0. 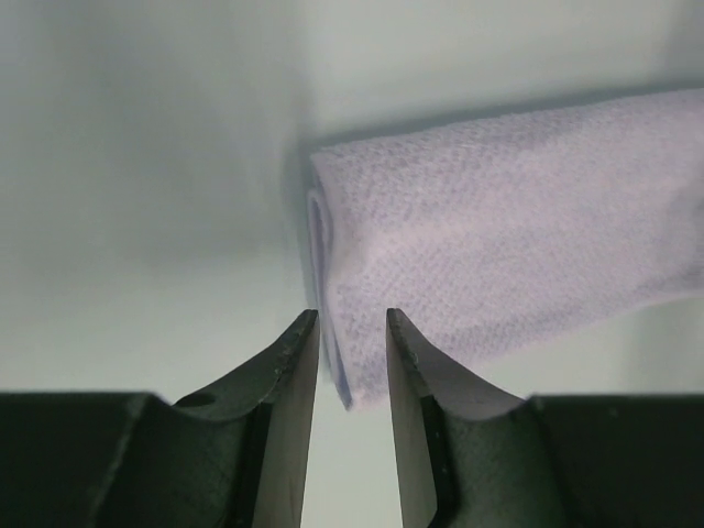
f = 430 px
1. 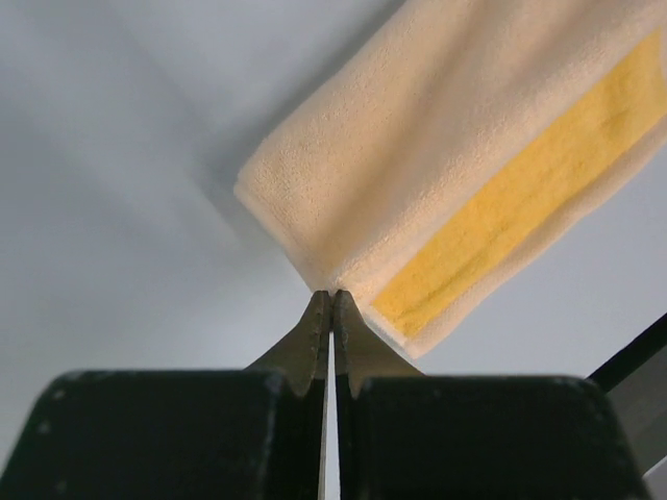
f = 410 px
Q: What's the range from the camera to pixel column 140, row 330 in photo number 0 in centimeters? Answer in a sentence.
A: Pixel column 140, row 330 in photo number 0 sits 16.3cm from the camera.
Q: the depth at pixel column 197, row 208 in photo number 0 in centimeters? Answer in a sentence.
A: By my estimate, pixel column 197, row 208 in photo number 0 is 15.2cm from the camera.
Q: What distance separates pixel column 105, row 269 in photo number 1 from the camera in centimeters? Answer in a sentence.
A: The depth of pixel column 105, row 269 in photo number 1 is 18.5cm.
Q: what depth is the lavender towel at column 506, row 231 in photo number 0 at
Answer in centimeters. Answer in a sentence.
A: The camera's distance to the lavender towel at column 506, row 231 in photo number 0 comes out to 20.8cm.
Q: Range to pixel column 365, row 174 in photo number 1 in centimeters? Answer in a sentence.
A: The depth of pixel column 365, row 174 in photo number 1 is 19.3cm.
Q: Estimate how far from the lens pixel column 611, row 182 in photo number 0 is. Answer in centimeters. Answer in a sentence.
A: Pixel column 611, row 182 in photo number 0 sits 21.9cm from the camera.
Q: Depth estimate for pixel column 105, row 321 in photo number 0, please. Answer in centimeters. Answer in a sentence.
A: The distance from the camera to pixel column 105, row 321 in photo number 0 is 15.7cm.
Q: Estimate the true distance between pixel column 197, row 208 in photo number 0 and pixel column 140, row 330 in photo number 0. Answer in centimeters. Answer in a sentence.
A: Pixel column 140, row 330 in photo number 0 lies at a distance from pixel column 197, row 208 in photo number 0 of about 5.3cm.
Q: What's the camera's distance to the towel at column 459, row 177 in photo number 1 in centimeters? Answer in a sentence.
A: From where the picture was taken, the towel at column 459, row 177 in photo number 1 is about 18.0cm away.
